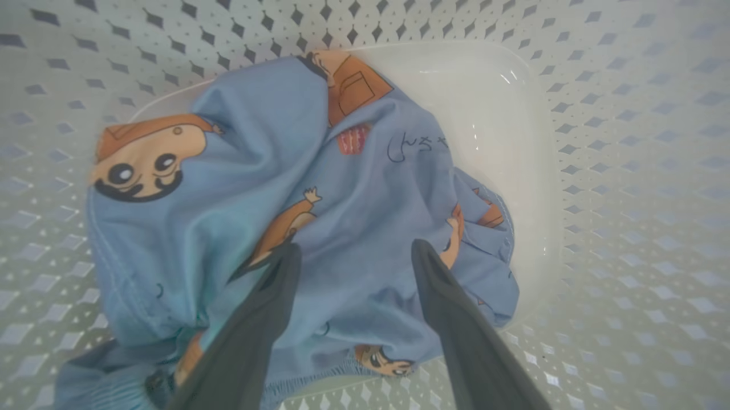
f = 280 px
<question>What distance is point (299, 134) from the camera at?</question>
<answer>The distance between the lens and point (299, 134) is 0.128 m.</answer>
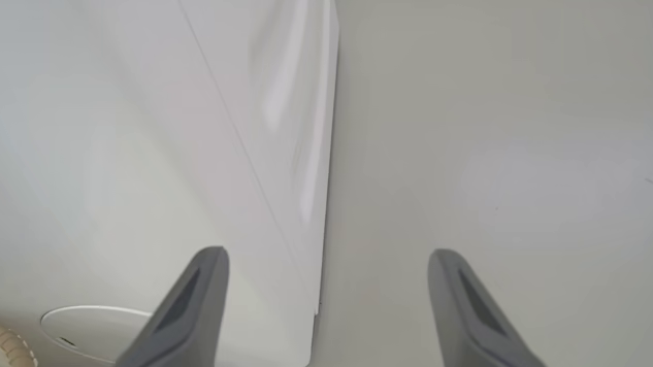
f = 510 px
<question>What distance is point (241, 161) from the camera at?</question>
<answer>The distance between the lens and point (241, 161) is 0.227 m.</answer>
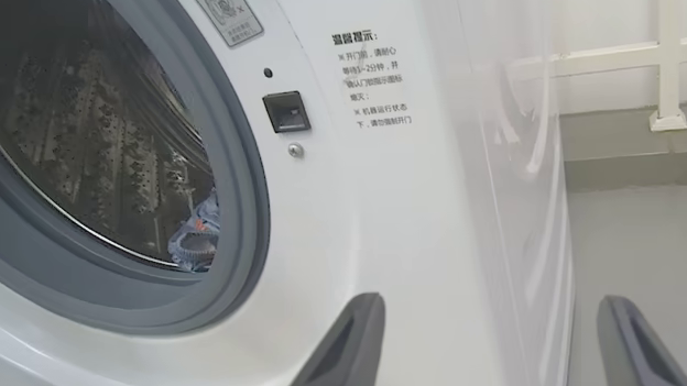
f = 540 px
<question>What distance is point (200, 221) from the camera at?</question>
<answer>The distance between the lens and point (200, 221) is 0.509 m.</answer>
